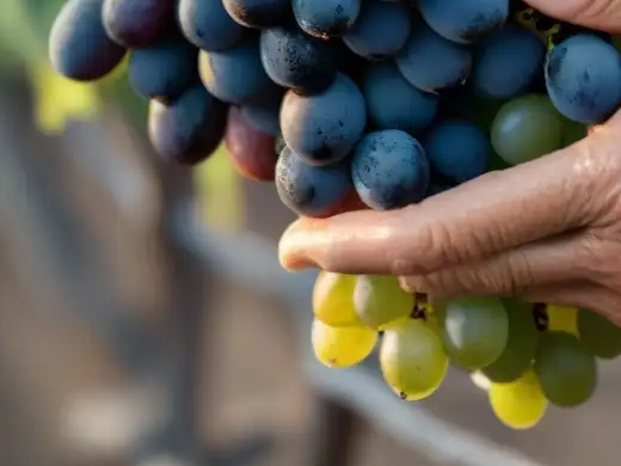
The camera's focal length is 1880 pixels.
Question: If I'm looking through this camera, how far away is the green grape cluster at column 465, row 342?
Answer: I'd estimate 49.0 centimeters.

